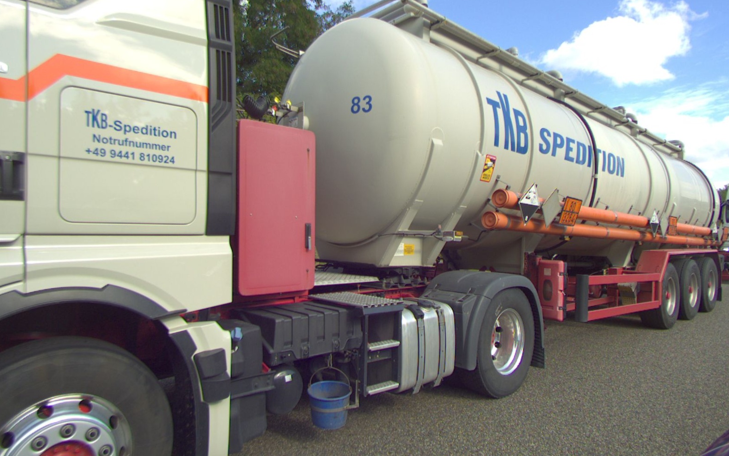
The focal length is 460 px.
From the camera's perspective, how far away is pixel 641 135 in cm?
894

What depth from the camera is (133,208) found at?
2105mm

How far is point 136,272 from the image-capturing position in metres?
2.08

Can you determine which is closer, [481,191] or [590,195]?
[481,191]

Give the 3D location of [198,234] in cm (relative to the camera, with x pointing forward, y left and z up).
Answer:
(235, 86, -3)

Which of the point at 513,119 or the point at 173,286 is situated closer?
the point at 173,286

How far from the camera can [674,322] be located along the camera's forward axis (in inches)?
296

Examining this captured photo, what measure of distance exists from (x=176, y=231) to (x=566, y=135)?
4704 mm

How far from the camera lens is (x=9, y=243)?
180cm

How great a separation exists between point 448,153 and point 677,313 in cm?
589

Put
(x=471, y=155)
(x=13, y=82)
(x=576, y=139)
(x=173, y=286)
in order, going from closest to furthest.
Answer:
(x=13, y=82), (x=173, y=286), (x=471, y=155), (x=576, y=139)

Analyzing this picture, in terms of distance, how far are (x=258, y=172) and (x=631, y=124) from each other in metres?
8.04

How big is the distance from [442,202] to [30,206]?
3.26 metres

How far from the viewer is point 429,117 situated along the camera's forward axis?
3.81 metres

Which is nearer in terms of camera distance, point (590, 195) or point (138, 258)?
point (138, 258)

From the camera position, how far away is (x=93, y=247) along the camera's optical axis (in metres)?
1.99

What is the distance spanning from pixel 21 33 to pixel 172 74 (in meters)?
0.62

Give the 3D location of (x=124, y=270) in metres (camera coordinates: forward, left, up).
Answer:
(2.06, 1.10, -0.19)

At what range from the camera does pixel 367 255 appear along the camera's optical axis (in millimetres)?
4447

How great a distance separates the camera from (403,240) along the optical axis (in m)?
4.34

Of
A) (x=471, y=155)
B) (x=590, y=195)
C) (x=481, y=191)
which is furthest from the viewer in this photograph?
(x=590, y=195)

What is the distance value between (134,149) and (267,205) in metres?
0.98

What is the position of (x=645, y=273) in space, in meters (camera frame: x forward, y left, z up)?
(6.64, -3.92, -0.61)
